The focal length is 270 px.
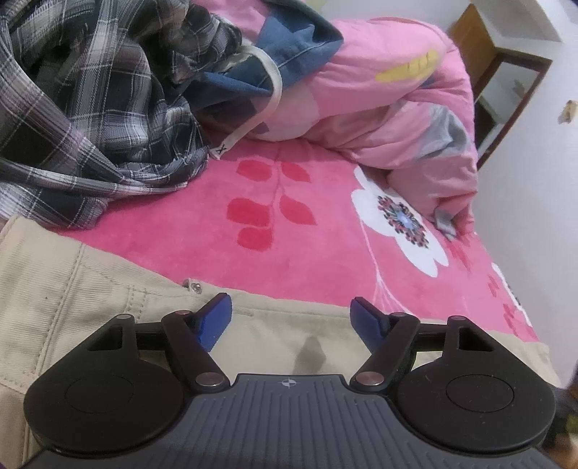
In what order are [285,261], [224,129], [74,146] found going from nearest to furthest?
[74,146] → [285,261] → [224,129]

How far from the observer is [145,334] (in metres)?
0.081

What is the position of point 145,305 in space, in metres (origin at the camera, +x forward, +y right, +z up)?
(0.107, -0.065, -0.030)

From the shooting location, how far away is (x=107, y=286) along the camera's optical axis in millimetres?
98

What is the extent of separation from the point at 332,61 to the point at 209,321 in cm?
32.3

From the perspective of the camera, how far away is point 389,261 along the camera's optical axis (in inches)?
13.22

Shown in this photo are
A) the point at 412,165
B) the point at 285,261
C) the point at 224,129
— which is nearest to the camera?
the point at 285,261

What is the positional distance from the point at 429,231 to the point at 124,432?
0.575 m

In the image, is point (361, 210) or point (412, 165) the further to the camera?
point (412, 165)

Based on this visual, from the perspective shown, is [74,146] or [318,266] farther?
[318,266]

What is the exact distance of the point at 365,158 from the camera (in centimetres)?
50.8

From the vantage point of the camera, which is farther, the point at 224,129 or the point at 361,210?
the point at 361,210

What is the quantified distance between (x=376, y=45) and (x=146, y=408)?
0.442 metres

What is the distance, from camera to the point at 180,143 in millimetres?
218

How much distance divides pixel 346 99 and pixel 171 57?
0.250 m

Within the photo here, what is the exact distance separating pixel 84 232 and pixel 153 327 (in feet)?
0.371

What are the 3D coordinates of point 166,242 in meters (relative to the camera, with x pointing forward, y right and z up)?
(0.182, -0.089, -0.004)

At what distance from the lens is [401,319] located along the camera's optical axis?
0.096 m

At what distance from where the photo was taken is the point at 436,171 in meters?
0.490

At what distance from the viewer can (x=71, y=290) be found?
0.084 m

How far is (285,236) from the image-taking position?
26.8 cm

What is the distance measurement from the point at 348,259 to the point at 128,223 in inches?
8.79

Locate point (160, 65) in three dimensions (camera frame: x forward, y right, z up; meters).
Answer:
(0.181, -0.113, 0.151)
